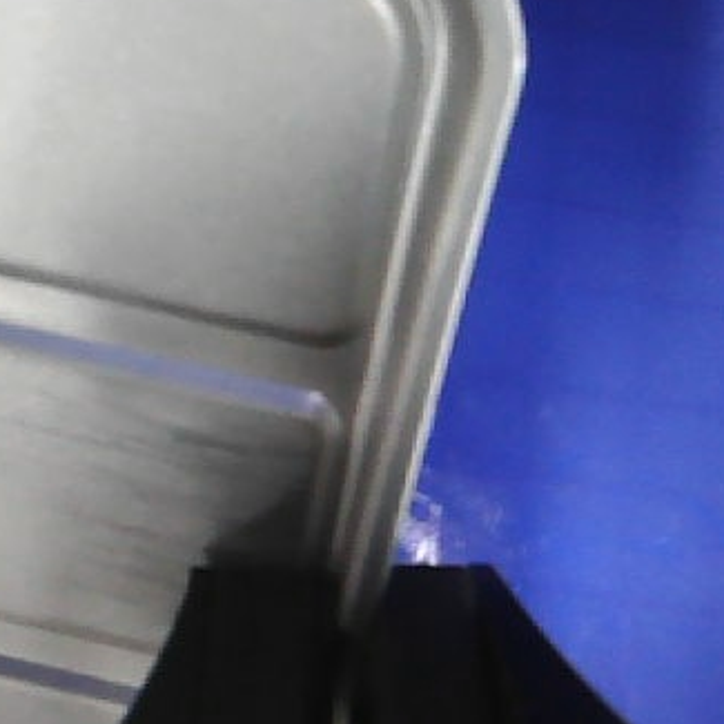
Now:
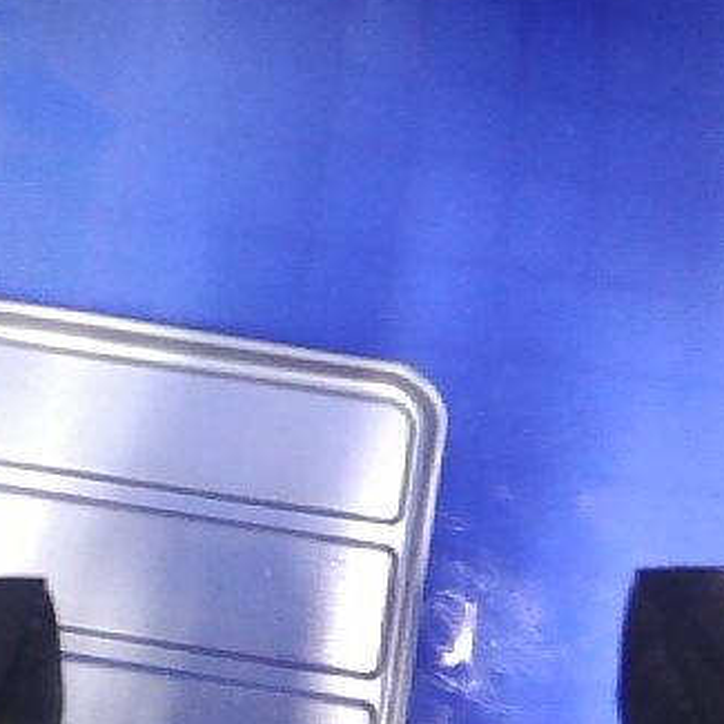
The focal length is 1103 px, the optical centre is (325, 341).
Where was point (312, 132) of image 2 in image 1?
hidden
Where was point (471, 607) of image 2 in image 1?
[436, 508]
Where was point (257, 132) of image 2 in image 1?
hidden
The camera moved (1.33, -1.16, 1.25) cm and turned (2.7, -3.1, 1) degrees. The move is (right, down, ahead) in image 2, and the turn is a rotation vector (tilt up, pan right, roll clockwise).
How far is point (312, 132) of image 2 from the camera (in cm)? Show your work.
Match in image 1: hidden, so can't triangulate
Depth by eye ~ 37.3 cm
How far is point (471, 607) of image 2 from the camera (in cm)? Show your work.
Match in image 1: (436, 508)
Lens distortion: small
Corrected for the turn = (436, 508) rotated by (-2.7, 3.1, -1) degrees = (501, 560)
Disparity in y = 560 - 607 = -47 px
Pixels from centre = 560 - 341 = 219 px
Depth = (focal length * move down - pixels from centre * move ahead) / disparity = (1103 * (-1.16) - 219 * 1.25) / (-47) = (-1279.48 - 273.75) / (-47) = -1553.23 / (-47) = 33.0 cm
